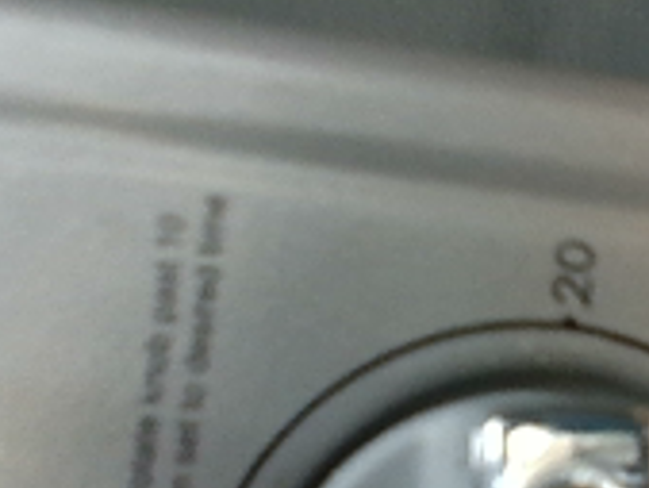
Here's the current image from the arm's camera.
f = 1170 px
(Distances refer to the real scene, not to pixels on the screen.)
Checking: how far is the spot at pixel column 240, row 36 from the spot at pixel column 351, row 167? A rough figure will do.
1 cm.

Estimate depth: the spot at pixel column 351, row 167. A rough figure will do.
8 cm.

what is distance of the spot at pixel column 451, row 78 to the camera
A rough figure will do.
8 cm.

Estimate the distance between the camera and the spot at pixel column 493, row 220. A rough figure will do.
8 cm.

